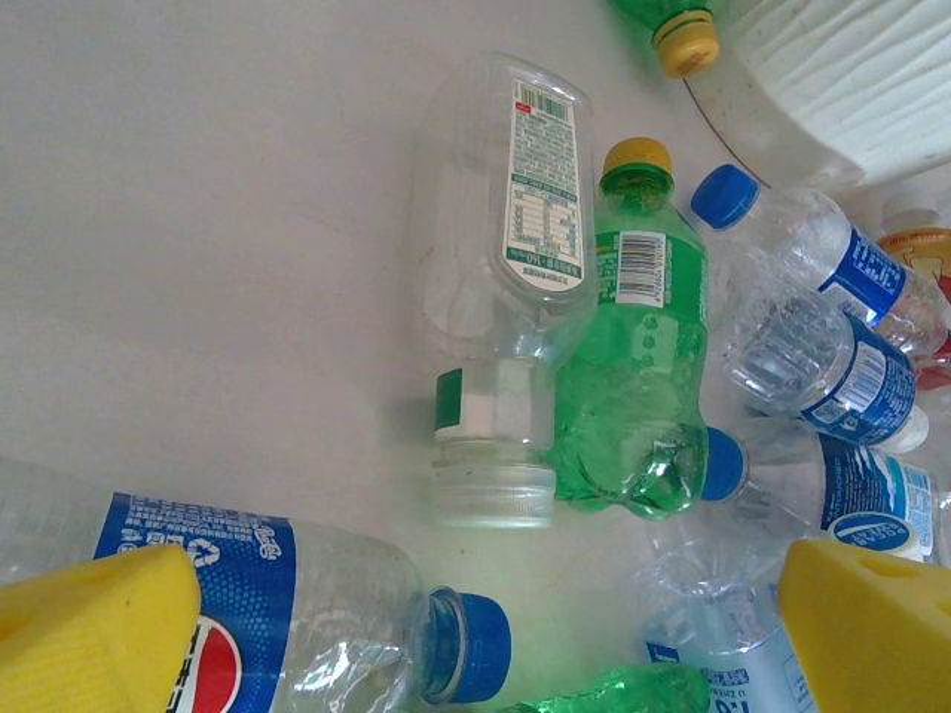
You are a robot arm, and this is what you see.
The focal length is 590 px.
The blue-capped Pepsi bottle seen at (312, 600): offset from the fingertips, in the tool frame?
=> 4.1 centimetres left / 4.2 centimetres down / 3.1 centimetres forward.
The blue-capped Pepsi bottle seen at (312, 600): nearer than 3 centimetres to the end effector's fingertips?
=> No.
